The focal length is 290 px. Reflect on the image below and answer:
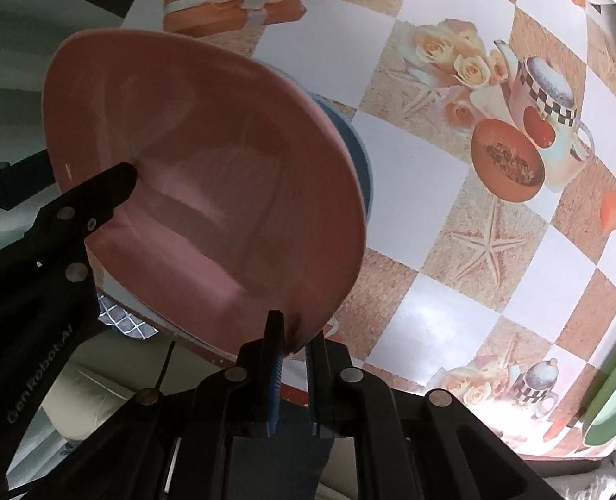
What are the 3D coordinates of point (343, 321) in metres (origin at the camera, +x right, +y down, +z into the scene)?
(0.029, 0.058, 0.226)

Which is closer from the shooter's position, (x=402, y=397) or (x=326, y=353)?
(x=402, y=397)

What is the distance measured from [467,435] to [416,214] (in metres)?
0.163

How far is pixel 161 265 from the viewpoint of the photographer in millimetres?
161

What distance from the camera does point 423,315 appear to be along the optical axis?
214 mm

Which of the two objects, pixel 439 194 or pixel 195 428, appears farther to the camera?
pixel 439 194

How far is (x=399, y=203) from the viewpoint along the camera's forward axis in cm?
19.5

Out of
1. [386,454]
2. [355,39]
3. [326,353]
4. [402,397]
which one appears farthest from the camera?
[355,39]

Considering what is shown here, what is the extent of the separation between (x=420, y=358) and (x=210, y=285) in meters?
0.184

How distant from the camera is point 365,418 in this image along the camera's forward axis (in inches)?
2.35

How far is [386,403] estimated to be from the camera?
0.064 metres

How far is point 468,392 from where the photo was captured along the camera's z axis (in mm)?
223

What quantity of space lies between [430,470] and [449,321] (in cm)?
18.3

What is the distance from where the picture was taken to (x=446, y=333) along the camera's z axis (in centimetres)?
21.4

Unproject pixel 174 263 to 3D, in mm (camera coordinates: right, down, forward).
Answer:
(-81, 8, 160)

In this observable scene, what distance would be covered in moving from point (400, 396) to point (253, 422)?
0.042 m

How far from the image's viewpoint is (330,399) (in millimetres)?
74
